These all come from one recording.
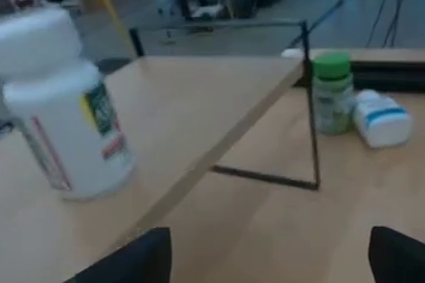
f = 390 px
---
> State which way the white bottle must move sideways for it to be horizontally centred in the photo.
Right
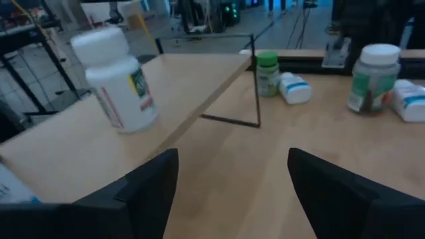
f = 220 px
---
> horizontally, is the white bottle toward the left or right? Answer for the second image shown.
Left
